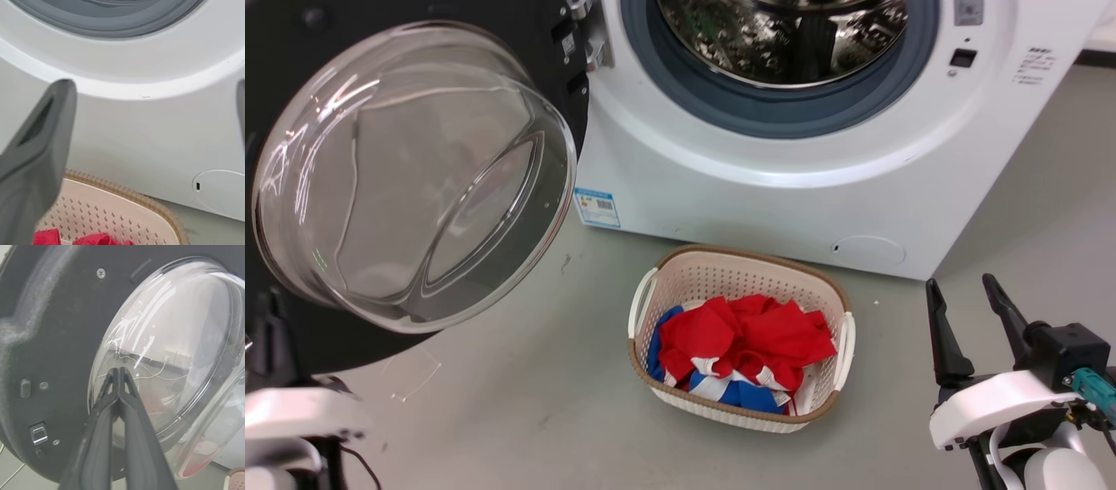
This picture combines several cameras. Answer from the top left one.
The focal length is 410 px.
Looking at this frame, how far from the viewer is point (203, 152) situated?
540mm

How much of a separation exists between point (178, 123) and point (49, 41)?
0.643 feet

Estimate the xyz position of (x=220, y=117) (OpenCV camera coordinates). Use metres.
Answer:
(0.115, -0.007, 0.481)

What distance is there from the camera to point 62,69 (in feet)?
1.813

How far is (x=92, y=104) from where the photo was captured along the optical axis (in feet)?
1.820

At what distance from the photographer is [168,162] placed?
584mm

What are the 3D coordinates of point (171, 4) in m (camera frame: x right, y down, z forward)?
(0.050, -0.124, 0.415)

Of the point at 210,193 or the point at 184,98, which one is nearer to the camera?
the point at 184,98

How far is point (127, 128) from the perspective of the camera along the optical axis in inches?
22.19

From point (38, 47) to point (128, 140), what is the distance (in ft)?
0.582

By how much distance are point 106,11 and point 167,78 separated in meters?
0.110

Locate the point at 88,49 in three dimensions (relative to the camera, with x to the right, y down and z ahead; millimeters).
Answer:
(-44, -92, 513)

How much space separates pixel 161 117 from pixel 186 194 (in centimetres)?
15.7

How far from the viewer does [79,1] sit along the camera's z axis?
0.503 meters

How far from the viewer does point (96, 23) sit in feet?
1.569

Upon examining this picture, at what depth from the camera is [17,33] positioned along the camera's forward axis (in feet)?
1.778

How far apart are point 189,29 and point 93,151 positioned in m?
0.274

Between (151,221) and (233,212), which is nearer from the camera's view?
(151,221)

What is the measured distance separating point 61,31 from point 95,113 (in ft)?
0.398

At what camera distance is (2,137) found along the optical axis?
2.332 ft
